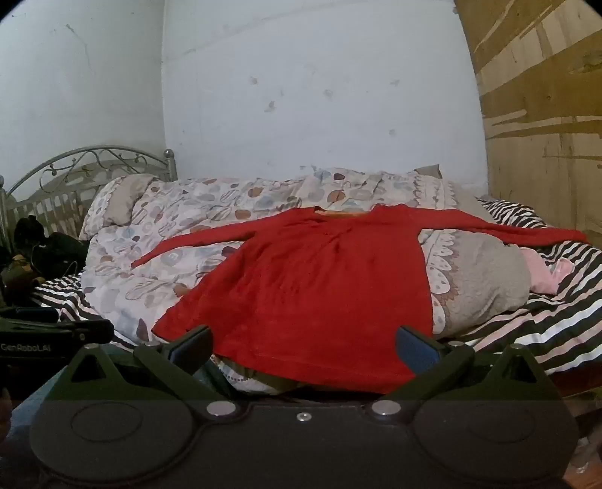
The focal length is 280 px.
Query: Could you estimate how far the spot at pixel (346, 200) is from the camera? In centimetres, please.
Result: 81 centimeters.
Query: Could you estimate how far the patterned quilt @ (151, 241) is from the camera? In centimetres, please.
Result: 82 centimeters.
Query: Could you estimate how far the pink cloth @ (546, 275) is from the camera? In centimetres, please.
Result: 32 centimeters.
Query: Could you estimate how far the spot at pixel (244, 385) is from the camera? In centimetres, please.
Result: 30 centimeters.
Query: Could you estimate how far the spot at pixel (476, 50) is from the camera? In centimetres, please.
Result: 106 centimeters.
Query: Could you estimate how far the spot at pixel (231, 153) is from the camera? In centimetres, please.
Result: 190 centimeters.
Query: Find the depth of the spot at pixel (215, 76). In centimetres, please.
Result: 172 centimeters from the camera.
